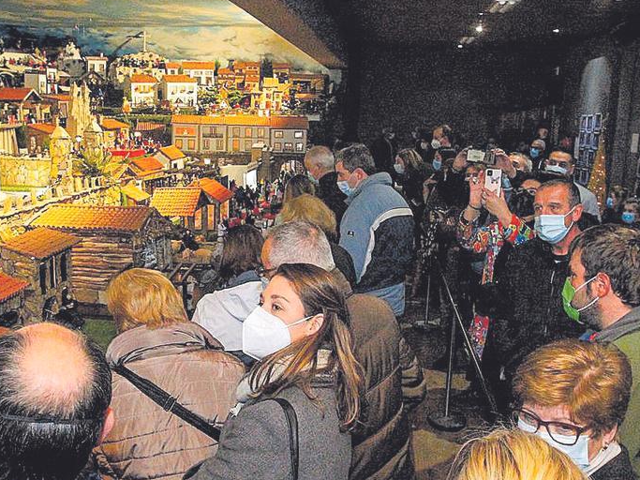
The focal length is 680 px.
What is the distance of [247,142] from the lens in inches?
701

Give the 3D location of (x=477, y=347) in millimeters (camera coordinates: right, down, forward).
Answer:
(1136, 778, 5043)

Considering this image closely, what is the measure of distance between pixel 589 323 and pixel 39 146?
19.2 m

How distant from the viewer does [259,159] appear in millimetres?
16773

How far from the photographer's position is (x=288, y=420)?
1.71 m

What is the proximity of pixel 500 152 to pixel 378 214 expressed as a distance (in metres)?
1.75

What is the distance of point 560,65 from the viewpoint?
15.5 m

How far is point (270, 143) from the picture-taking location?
1701 centimetres

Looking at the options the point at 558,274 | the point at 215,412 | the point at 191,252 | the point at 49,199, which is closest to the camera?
the point at 215,412

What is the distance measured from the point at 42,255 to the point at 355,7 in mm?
5182

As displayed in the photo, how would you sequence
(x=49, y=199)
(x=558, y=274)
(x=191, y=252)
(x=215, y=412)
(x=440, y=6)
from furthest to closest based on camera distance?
(x=49, y=199) → (x=191, y=252) → (x=440, y=6) → (x=558, y=274) → (x=215, y=412)

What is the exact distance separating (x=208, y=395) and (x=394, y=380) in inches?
24.9

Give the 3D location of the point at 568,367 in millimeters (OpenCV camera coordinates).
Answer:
(690, 357, 1954)

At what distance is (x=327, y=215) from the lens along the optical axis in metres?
4.53

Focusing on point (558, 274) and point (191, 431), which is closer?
point (191, 431)

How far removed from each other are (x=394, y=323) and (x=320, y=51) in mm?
8282

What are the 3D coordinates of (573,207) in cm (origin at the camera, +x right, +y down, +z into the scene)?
(132, -17, 366)

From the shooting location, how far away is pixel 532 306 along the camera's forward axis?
140 inches

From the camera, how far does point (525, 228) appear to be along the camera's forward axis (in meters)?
4.32

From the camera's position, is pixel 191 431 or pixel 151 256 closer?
pixel 191 431

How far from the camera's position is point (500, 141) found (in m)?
15.6

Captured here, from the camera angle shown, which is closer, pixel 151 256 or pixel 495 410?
pixel 495 410

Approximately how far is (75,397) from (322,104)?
50.1ft
